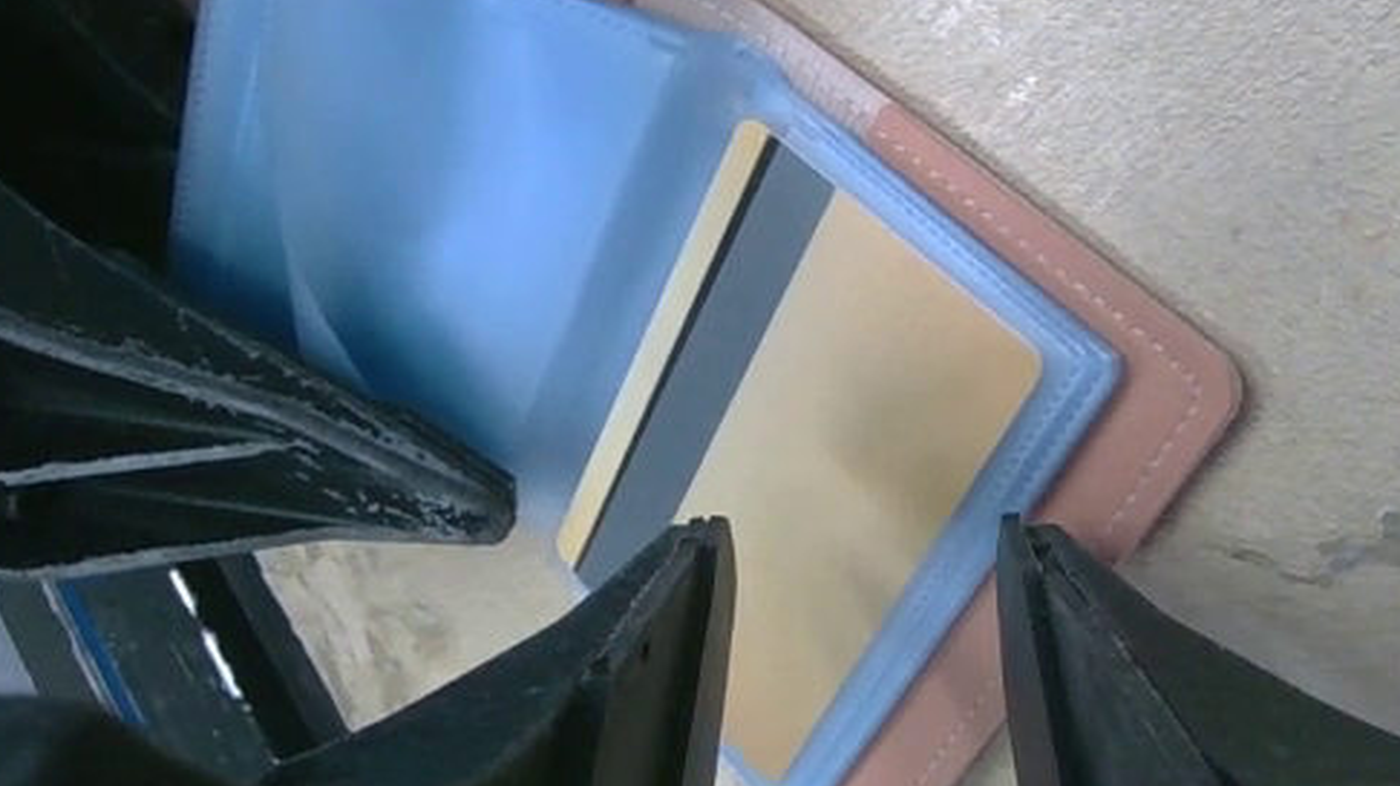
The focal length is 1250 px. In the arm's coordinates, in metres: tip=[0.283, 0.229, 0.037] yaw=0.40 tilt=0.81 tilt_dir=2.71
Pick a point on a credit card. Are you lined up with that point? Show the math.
Credit card: at (859, 393)
Spot straight below the gripper: (961, 525)
Error right in the image ~ -0.015 m
Error up in the image ~ 0.016 m
Image right, in the arm's axes = (cos(yaw), sin(yaw)) = (cos(0.40), sin(0.40)) = (0.921, 0.389)
Image up, in the arm's axes = (-sin(yaw), cos(yaw)) = (-0.389, 0.921)
Move = error right * image right + error up * image up = -0.015 * (0.921, 0.389) + 0.016 * (-0.389, 0.921) = (-0.020, 0.009) m
Target = tip + move = (0.283, 0.229) + (-0.020, 0.009) = (0.263, 0.238) m
Length of the move = sqrt((-0.020)**2 + 0.009**2) = 0.022 m
Lined up (within 0.02 m)? 0.022 >= 0.02, so no
